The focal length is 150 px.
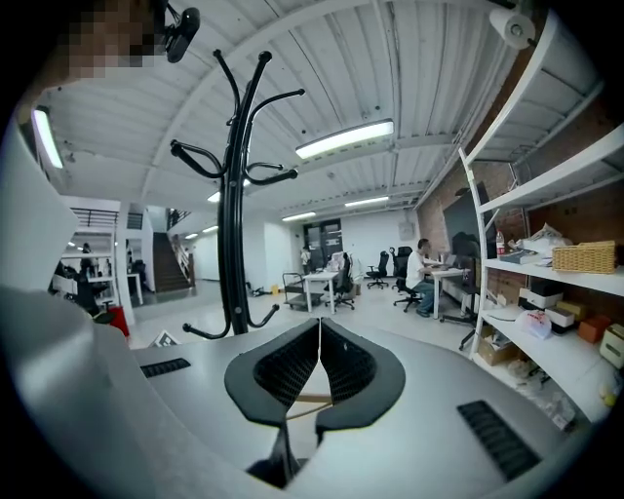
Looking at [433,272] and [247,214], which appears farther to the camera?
[247,214]

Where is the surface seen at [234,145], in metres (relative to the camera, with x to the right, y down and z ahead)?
(-0.181, -0.223, 0.259)

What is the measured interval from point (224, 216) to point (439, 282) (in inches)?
107.73

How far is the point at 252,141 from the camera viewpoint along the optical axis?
1.771 m

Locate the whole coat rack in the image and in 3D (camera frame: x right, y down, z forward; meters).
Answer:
(233, 224), at (-0.160, -0.043, 0.257)

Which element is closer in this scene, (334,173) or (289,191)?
(334,173)

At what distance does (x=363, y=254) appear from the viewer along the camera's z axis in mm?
4903

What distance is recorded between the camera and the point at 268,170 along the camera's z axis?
255.4 centimetres

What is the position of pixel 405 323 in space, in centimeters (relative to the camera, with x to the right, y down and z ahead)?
(137.9, 119.1, 196.2)

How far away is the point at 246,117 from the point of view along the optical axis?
0.898 feet

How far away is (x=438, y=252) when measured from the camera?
9.775 ft

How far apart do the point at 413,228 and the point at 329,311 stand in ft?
12.658

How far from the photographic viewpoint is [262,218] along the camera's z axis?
4381mm

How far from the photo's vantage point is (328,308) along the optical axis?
297.4cm

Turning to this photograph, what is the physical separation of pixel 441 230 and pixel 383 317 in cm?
240.0

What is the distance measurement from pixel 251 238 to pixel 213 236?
6.001 ft

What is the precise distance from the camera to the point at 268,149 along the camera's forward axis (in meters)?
2.007

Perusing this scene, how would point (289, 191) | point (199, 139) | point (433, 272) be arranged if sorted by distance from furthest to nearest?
point (289, 191)
point (433, 272)
point (199, 139)
